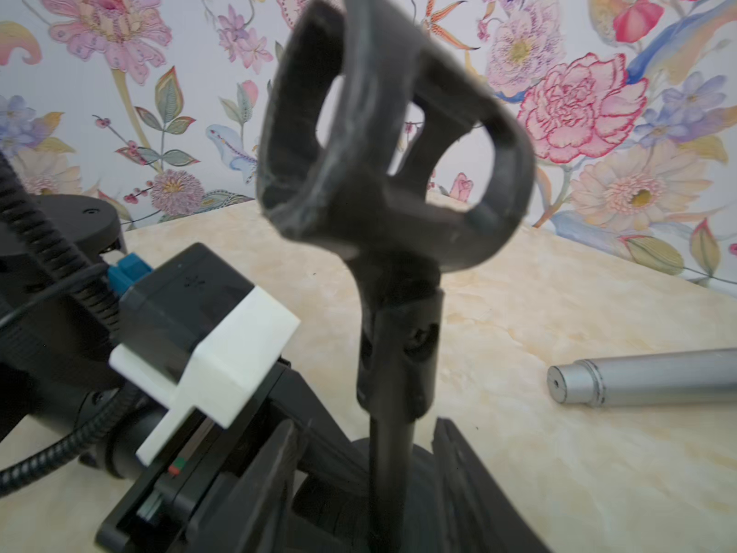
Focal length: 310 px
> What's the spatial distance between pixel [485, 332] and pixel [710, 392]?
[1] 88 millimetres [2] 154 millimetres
2
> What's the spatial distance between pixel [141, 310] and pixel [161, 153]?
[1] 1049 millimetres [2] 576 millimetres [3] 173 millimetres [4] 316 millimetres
2
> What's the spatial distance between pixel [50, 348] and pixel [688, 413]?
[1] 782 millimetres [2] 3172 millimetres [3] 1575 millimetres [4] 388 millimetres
4
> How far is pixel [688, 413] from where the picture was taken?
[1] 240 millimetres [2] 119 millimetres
1
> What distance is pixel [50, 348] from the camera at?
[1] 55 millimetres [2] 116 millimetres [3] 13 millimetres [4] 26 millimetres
2
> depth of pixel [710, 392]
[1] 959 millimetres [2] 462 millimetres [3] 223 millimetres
3
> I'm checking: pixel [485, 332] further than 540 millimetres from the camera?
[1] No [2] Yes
1
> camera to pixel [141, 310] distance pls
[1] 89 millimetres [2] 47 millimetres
1
